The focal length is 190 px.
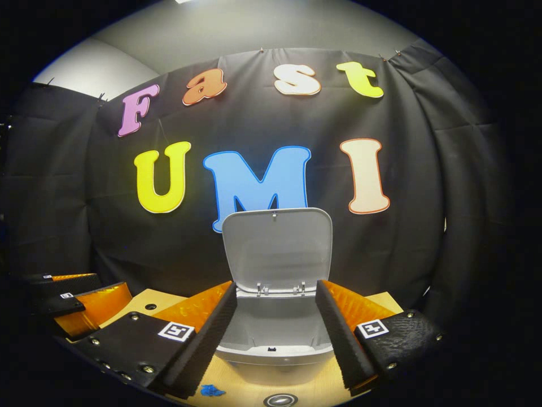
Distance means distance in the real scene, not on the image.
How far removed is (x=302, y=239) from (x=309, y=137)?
42.4 cm

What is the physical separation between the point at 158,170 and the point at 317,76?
0.776 meters

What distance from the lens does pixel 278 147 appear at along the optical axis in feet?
1.885

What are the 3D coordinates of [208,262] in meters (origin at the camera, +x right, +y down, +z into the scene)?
(-0.233, 0.247, 0.612)

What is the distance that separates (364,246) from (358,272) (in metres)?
0.121

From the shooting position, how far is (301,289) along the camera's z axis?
1.090ft

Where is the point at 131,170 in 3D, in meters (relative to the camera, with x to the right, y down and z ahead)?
(-0.607, -0.166, 0.598)

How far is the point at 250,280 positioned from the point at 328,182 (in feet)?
1.387

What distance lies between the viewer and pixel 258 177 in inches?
22.82

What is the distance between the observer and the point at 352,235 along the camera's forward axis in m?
0.588

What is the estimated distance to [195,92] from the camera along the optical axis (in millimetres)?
584

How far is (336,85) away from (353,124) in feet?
0.724

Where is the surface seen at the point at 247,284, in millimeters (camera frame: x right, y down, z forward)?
(-51, 191, 341)

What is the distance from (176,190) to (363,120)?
30.00 inches

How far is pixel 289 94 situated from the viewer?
563 mm

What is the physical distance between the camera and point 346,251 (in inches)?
23.37

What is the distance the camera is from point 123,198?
0.602 meters

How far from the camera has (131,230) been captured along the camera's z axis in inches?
23.97
